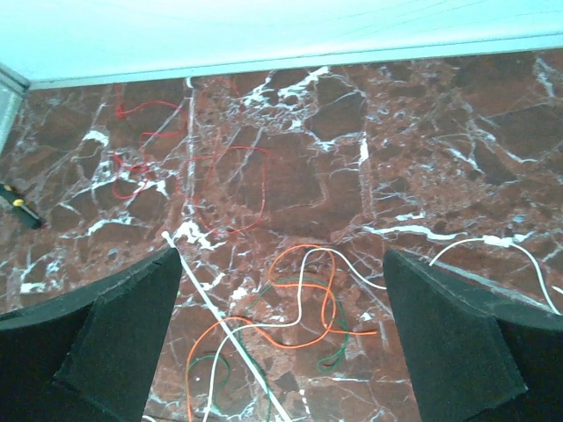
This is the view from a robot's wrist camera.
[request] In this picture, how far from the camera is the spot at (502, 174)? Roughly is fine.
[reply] Estimated at 44 centimetres.
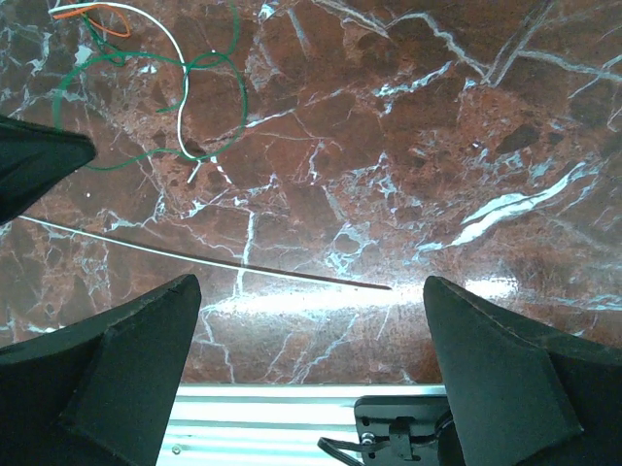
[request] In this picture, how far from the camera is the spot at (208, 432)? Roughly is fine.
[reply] Estimated at 40 centimetres.
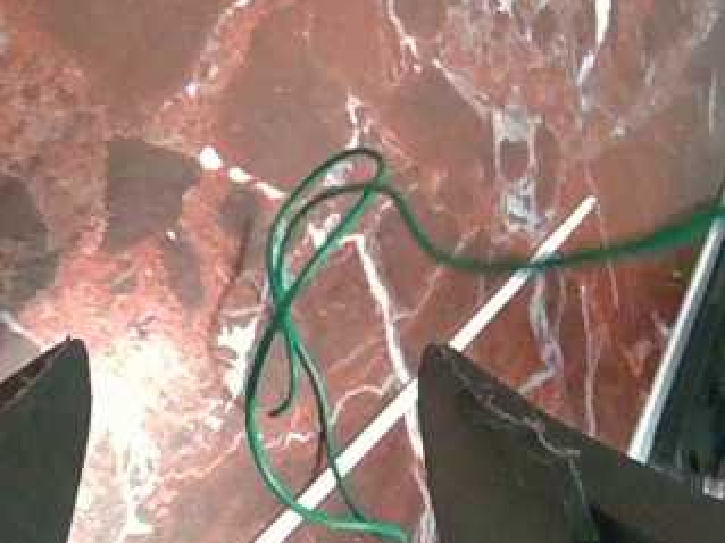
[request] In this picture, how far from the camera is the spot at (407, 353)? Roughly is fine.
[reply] Estimated at 26 centimetres.
